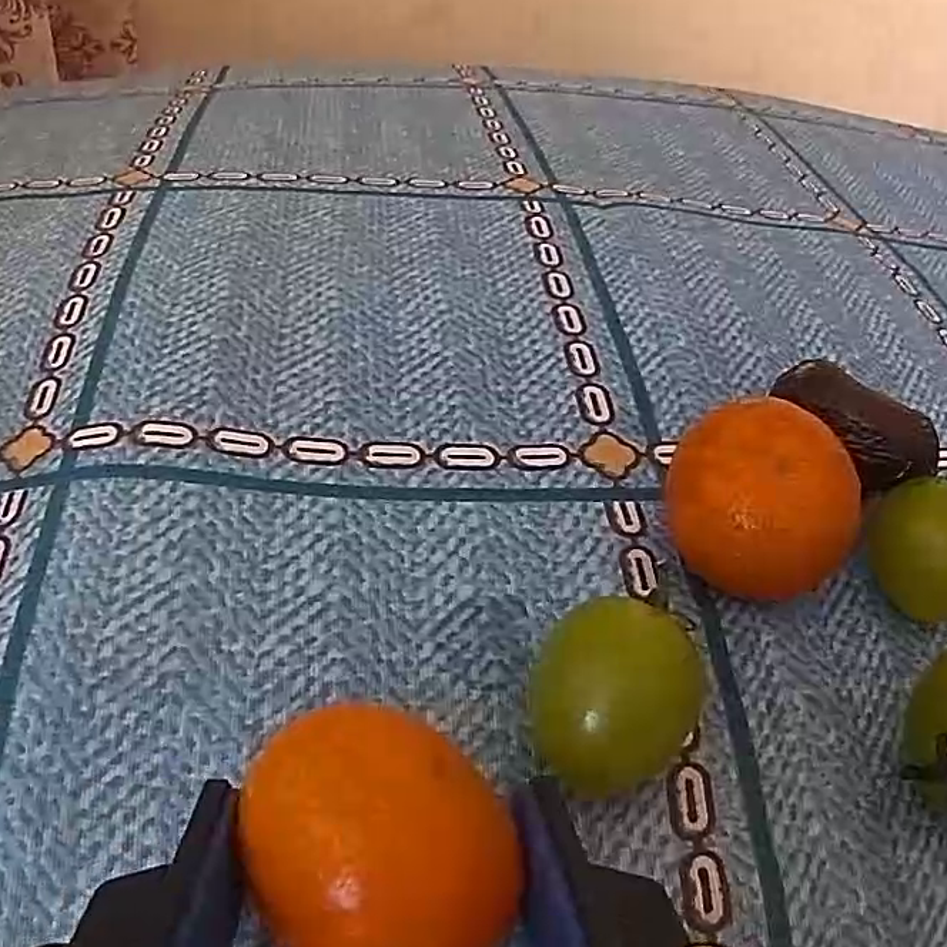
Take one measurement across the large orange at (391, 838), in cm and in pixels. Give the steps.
True span ≈ 3.3 cm
Opposite edges: (262, 916), (486, 782)
Apparent span = √((486 − 262)² + (916 − 782)²) = 261 px
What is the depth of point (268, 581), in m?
0.160
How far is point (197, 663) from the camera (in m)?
0.147
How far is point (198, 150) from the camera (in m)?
0.280
